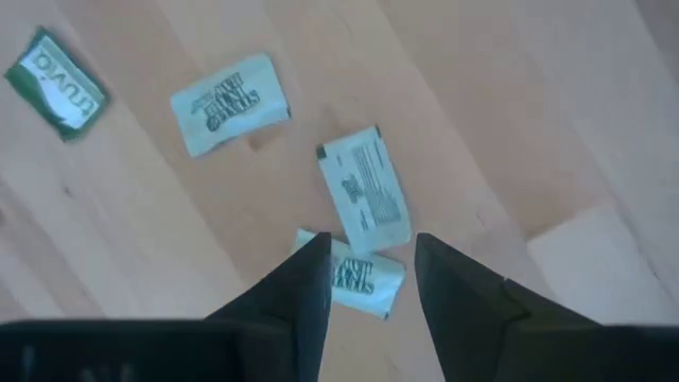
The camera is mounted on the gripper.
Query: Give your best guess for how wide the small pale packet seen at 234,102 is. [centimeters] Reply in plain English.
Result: Side to side, the width of the small pale packet seen at 234,102 is about 3.4 cm.
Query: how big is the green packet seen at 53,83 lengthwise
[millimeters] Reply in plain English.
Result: The actual length of the green packet seen at 53,83 is close to 54 mm.
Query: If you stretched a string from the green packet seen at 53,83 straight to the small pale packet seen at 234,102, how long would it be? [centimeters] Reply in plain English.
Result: Measured in 3D, the distance from the green packet seen at 53,83 to the small pale packet seen at 234,102 is 10.7 cm.
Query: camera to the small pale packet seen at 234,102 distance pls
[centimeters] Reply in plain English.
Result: Relative to the camera, the small pale packet seen at 234,102 sits at a depth of 17.7 cm.
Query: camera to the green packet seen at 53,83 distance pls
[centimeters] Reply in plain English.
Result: The green packet seen at 53,83 sits 18.9 cm from the camera.
